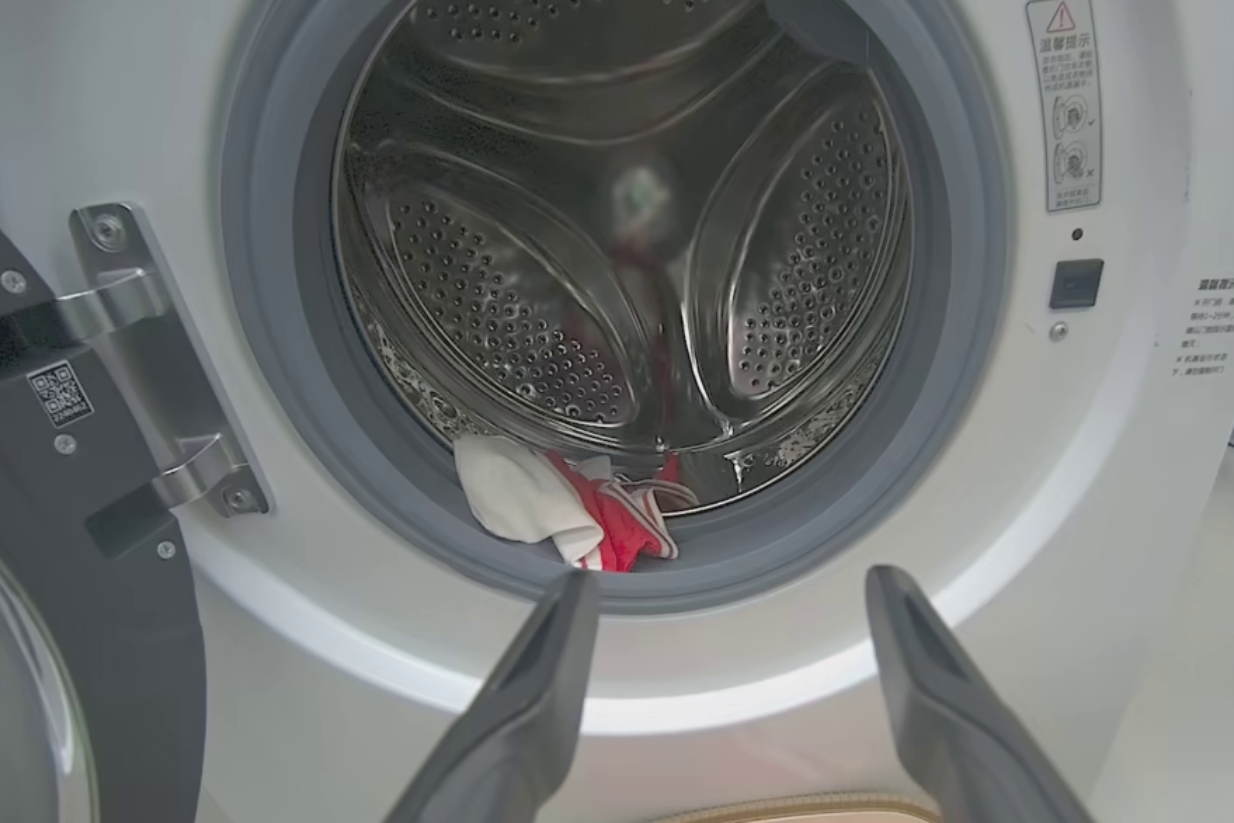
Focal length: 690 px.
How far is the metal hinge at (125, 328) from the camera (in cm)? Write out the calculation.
Actual span ≈ 11.9 cm
Opposite edges: (74, 213), (201, 497)
Span in pixels = √((201 - 74)² + (497 - 213)²) = 311 px
Depth = focal length × actual span / span in pixels = 690 × 11.9 / 311 = 26.4 cm
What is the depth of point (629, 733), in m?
0.427
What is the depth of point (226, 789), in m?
0.427
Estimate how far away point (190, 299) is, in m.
0.278
